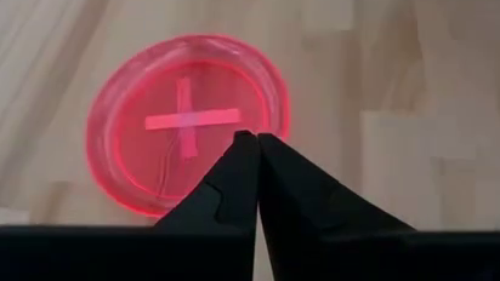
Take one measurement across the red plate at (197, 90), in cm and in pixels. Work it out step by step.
Physical size ≈ 16.5 cm
Edges: (93, 170), (267, 60)
Size in pixels = √((267 - 93)² + (170 - 60)²) = 206 px
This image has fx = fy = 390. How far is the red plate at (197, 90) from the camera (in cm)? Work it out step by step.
Distance = focal length · physical size / size in pixels = 390 · 16.5 / 206 = 31.2 cm
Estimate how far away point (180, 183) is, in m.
0.283
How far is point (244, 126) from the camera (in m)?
0.302
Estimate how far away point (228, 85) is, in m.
0.326
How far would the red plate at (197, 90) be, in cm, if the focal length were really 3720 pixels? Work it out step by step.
Distance = focal length · physical size / size in pixels = 3720 · 16.5 / 206 = 298.0 cm
